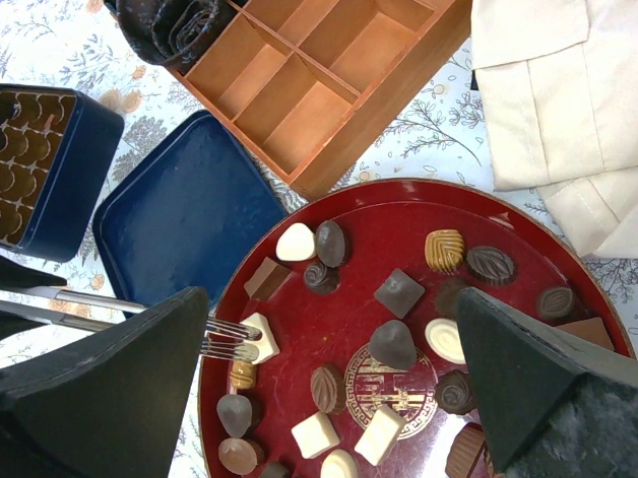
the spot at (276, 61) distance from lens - 0.436 metres.
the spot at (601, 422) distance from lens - 0.067 metres.
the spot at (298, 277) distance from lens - 0.364 metres.
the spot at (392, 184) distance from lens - 0.332 metres.
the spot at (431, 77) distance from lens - 0.363 metres.
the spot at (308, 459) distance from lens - 0.321 metres.
